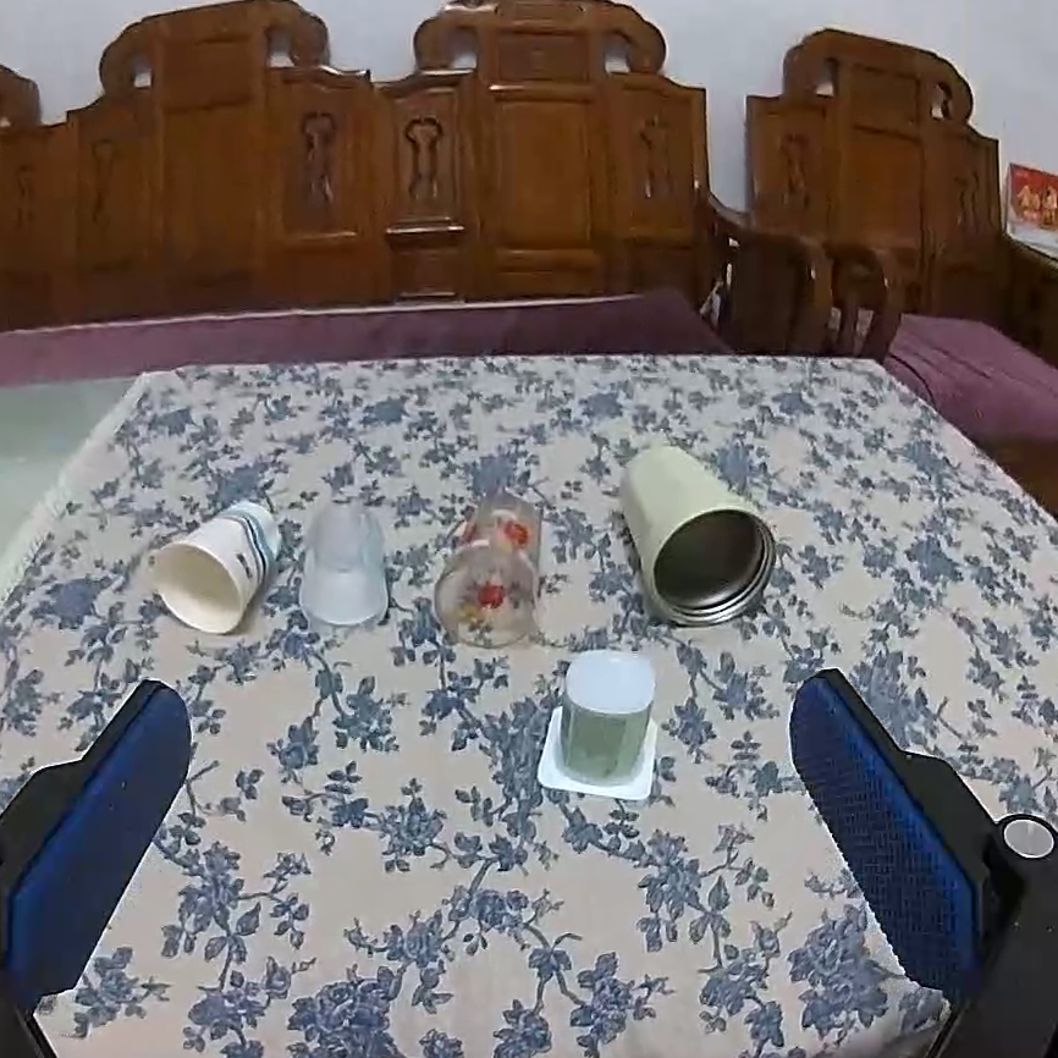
Which of the table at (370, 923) and the white square coaster is at the greater distance from the camera?
=> The white square coaster.
How wide does the white paper cup measure?
=> 0.066 m.
If you measured straight from the wooden sofa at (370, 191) to the white paper cup at (211, 568) with a ruler, what would you get?
=> 1.186 m.
